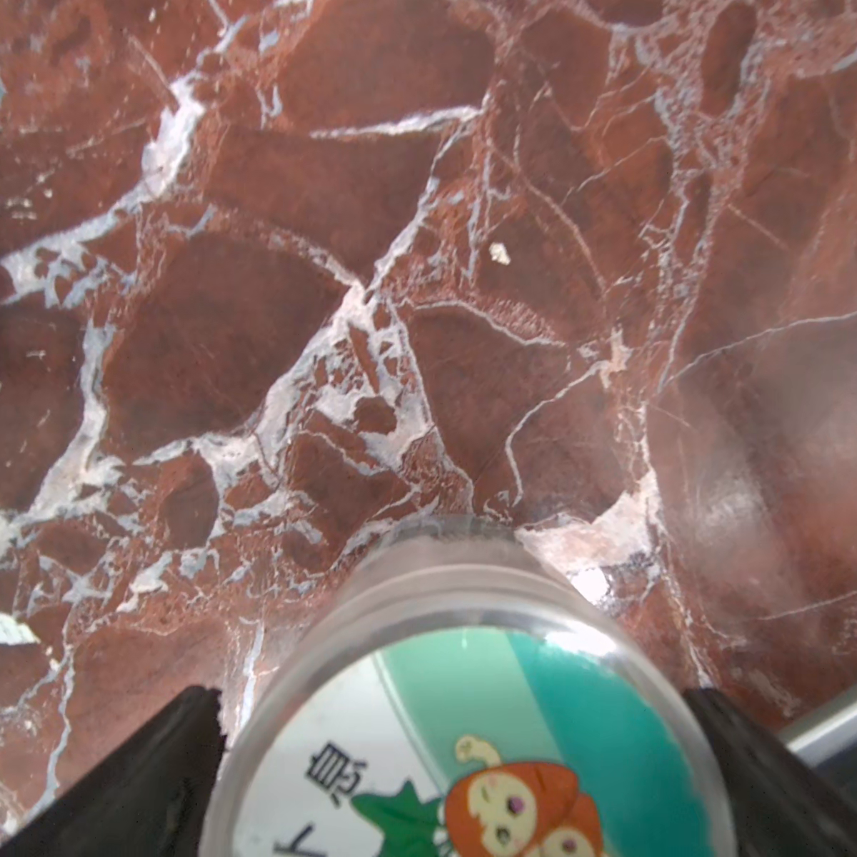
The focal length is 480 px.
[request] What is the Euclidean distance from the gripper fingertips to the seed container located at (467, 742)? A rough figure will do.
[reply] 3 centimetres
